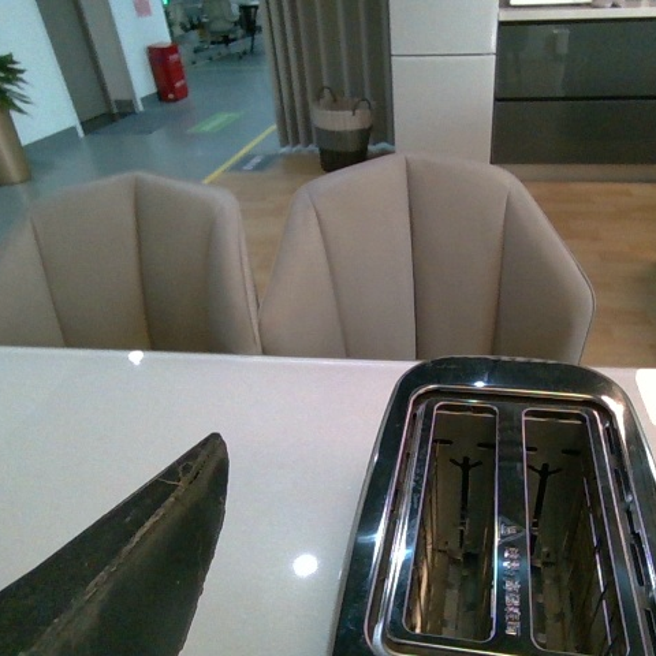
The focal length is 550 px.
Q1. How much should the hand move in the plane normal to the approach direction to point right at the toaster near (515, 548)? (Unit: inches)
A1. Move 1.7 inches right and 5.6 inches down.

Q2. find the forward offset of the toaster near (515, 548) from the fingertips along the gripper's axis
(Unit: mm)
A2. 93 millimeters in the pointing direction.

